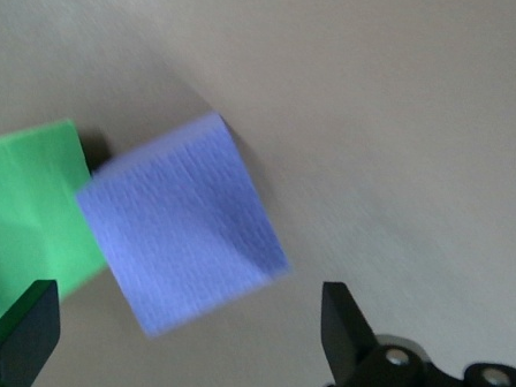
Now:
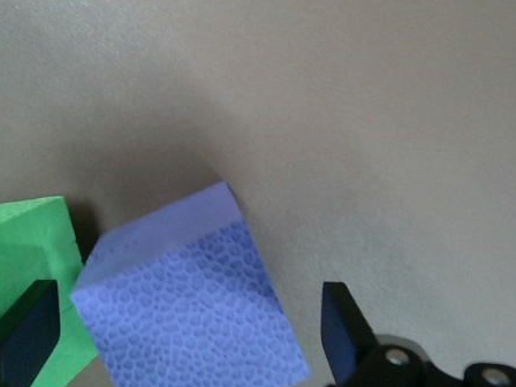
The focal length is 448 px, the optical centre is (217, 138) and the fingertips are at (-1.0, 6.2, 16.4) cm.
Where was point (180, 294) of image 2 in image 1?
[171, 194]
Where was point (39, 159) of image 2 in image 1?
[47, 94]
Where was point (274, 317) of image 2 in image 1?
[258, 219]
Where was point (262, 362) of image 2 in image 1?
[247, 258]
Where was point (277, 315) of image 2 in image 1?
[260, 216]
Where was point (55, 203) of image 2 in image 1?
[66, 126]
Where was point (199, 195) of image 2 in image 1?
[195, 121]
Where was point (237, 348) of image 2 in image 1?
[225, 246]
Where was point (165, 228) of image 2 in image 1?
[160, 144]
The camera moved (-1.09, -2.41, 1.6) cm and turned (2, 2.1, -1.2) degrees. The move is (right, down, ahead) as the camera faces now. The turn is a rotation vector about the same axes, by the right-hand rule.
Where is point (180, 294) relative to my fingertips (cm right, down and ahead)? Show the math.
Match in image 1: (171, 194)
Lens distortion: small
Without the rotation = (171, 194) rotated by (-2, -2.1, 1.2) degrees = (153, 209)
Parallax in y = 209 - 294 = -85 px
Pixels from centre = 209 - 138 = 71 px
Depth = (focal length · move down - pixels from centre · move ahead) / parallax = (448 · (-2.41) - 71 · 1.6) / (-85) = (-1079.68 - 113.6) / (-85) = -1193.28 / (-85) = 14.0 cm
Right of the camera = (x - centre x) · depth / focal length = (180 - 217) · 14.0 / 448 = -1.2 cm
Down from the camera = (y - centre y) · depth / focal length = (294 - 138) · 14.0 / 448 = 4.9 cm
From the fingertips = (right, down, depth) - fingertips = (-1.2, 4.9, 14.0) - (-1.0, 6.2, 16.4) = (-0.2, -1.3, -2.4) cm
If I closed now, would that point be between the fingertips? maybe
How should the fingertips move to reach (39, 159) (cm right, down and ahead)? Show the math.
Match in image 1: (47, 94)
Lens distortion: small
Without the rotation = (47, 94) rotated by (-2, -2.1, 1.2) degrees = (29, 105)
Parallax in y = 105 - 159 = -54 px
Pixels from centre = 105 - 138 = -33 px
Depth = (focal length · move down - pixels from centre · move ahead) / parallax = (448 · (-2.41) - (-33) · 1.6) / (-54) = (-1079.68 - (-52.8)) / (-54) = -1026.88 / (-54) = 19.0 cm
Right of the camera = (x - centre x) · depth / focal length = (39 - 217) · 19.0 / 448 = -7.5 cm
Down from the camera = (y - centre y) · depth / focal length = (159 - 138) · 19.0 / 448 = 0.9 cm
From the fingertips = (right, down, depth) - fingertips = (-7.5, 0.9, 19.0) - (-1.0, 6.2, 16.4) = (-6.5, -5.3, 2.6) cm
If I closed now, would that point be between the fingertips? no
